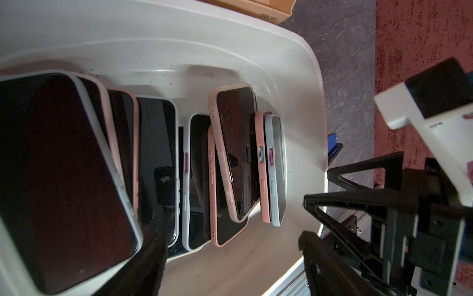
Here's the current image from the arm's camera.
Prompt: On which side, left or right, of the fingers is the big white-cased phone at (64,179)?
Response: Compared with the jaws, the big white-cased phone at (64,179) is off to the left.

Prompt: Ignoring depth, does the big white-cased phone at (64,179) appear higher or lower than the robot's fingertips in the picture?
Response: In the picture, the big white-cased phone at (64,179) appears higher than the robot's fingertips.

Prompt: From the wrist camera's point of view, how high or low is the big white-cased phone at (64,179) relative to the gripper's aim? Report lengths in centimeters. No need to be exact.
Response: To bring the jaws onto the big white-cased phone at (64,179) vertically in the wrist view, the gripper should travel 1 centimetre up.

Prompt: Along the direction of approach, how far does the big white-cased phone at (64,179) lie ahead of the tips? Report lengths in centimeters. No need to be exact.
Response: The fingertips would come level with the big white-cased phone at (64,179) after a forward move of 4 centimetres.

